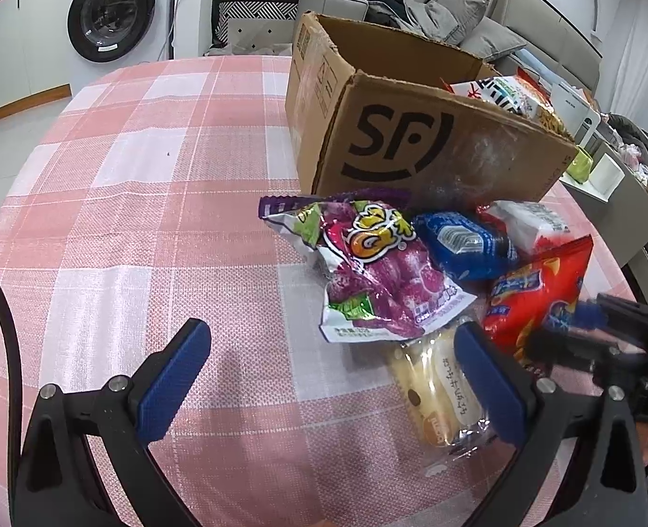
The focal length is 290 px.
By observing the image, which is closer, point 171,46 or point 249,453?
point 249,453

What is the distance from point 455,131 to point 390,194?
62 mm

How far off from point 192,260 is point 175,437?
0.117 m

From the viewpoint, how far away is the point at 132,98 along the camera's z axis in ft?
0.998

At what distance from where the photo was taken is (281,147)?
11.01 inches

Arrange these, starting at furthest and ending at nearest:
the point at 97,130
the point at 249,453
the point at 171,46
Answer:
the point at 171,46 > the point at 97,130 > the point at 249,453

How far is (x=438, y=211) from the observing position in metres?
0.217

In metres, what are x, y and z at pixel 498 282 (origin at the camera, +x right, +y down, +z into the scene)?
(0.127, 0.016, 0.185)

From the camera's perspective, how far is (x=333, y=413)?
0.495 feet

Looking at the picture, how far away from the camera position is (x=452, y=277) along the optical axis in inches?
7.18

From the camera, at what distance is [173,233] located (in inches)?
7.80

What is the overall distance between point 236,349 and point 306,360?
1.64 inches

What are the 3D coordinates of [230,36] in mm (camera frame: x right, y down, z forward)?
(-740, -1722, 1647)

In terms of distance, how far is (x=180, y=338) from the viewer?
0.094 m

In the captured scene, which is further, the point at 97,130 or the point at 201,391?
the point at 97,130

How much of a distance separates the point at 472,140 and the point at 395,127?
60 mm

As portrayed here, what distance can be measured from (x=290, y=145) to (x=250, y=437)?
266mm

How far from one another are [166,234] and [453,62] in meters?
0.366

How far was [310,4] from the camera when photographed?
4.020ft

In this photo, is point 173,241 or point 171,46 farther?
point 171,46

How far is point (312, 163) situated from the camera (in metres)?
0.188

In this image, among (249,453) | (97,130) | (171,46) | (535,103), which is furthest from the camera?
(171,46)

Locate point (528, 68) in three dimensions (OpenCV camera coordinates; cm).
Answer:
(150.6, -139.6, 136.4)
